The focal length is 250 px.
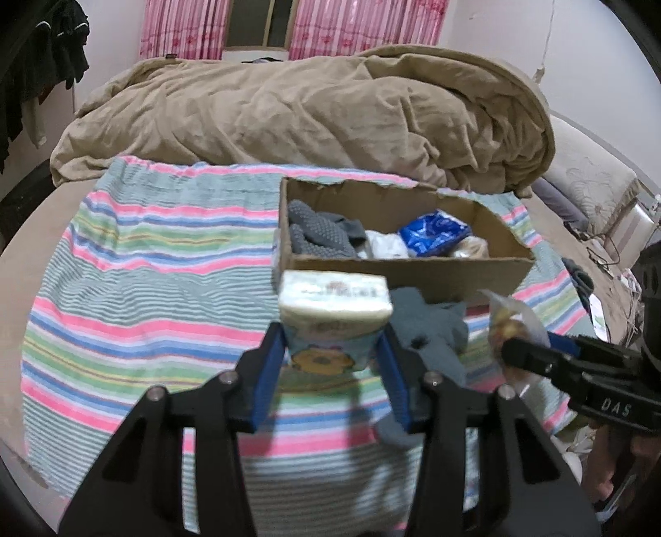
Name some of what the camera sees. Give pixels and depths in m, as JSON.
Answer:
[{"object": "blue packet", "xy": [435, 231], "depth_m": 0.253}, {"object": "crumpled tan blanket", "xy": [310, 108], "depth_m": 0.364}, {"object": "striped towel", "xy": [144, 289], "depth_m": 0.177}, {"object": "cardboard box", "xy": [413, 272], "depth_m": 0.166}, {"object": "tissue pack", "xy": [332, 313], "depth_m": 0.099}, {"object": "grey plush toy", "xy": [429, 326], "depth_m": 0.157}]

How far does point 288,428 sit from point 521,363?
152 millimetres

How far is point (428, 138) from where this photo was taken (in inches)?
15.95

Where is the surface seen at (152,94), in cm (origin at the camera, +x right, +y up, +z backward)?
(-34.7, 34.2, -31.9)

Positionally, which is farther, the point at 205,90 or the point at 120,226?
the point at 205,90

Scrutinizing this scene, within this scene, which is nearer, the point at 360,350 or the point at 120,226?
the point at 360,350

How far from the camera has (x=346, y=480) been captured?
0.368ft

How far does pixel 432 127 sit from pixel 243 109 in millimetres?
345

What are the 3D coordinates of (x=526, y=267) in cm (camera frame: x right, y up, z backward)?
(20.1, 0.0, -19.9)

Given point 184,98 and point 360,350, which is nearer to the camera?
point 360,350

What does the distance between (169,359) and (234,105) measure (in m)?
0.42

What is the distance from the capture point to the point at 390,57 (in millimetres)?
436

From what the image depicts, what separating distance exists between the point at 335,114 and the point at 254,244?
0.860 feet

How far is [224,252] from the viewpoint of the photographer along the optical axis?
254mm

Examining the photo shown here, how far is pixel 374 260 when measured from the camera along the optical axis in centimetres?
15.3

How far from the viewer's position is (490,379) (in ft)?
0.58

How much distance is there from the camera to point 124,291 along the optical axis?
17.9 cm

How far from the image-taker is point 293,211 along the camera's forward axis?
21.1cm
